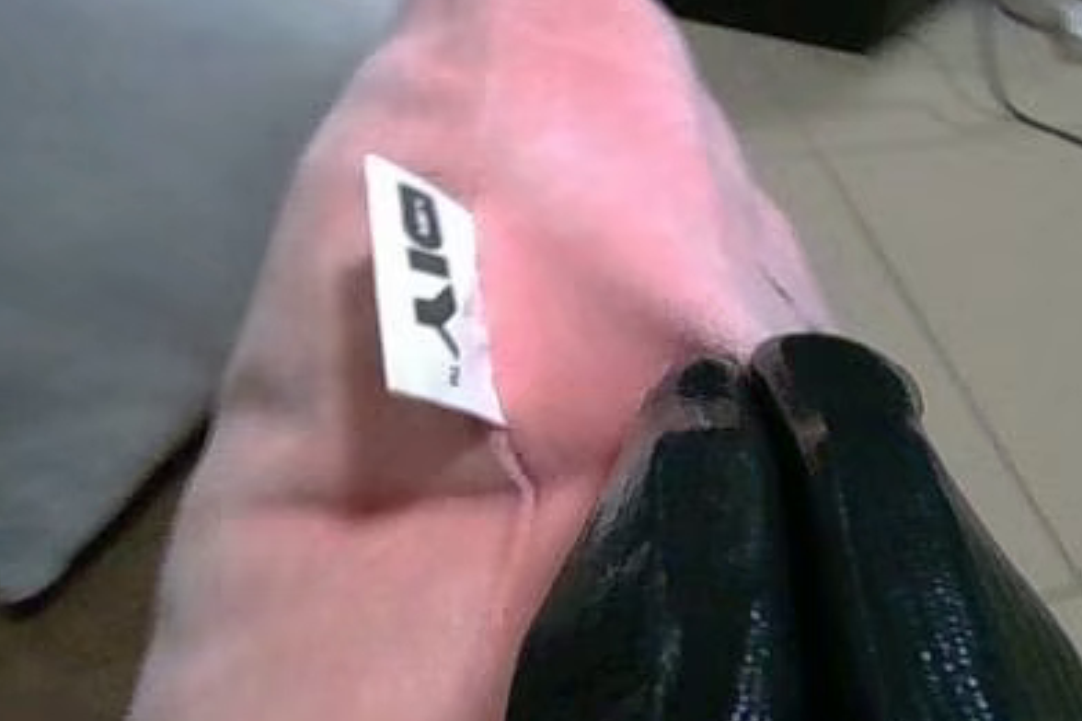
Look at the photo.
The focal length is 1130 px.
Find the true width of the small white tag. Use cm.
1.2 centimetres
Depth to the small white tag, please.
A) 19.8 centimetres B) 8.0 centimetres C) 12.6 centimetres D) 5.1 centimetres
C
